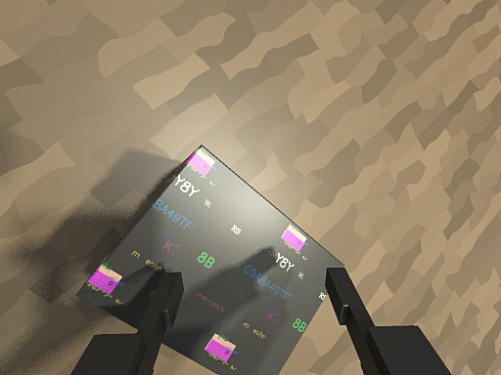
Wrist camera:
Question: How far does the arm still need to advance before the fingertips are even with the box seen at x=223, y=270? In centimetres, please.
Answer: Measured along the approach axis, the fingertips are short of the box by 1.8 centimeters.

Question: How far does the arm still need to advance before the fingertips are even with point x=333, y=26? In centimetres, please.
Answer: Measured along the approach axis, the fingertips are short of point x=333, y=26 by 22.9 centimeters.

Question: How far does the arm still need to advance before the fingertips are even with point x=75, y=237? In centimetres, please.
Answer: Measured along the approach axis, the fingertips are short of point x=75, y=237 by 8.0 centimeters.

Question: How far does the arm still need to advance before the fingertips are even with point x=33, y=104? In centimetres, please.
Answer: Measured along the approach axis, the fingertips are short of point x=33, y=104 by 10.9 centimeters.

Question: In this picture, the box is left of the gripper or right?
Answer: The box lies to the gripper's left.

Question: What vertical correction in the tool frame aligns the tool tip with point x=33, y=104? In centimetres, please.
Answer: To line the gripper up with point x=33, y=104 in its own frame, it must move 6.3 centimeters up.

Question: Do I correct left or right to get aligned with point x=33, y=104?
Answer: To line up with point x=33, y=104, the gripper must shift left.

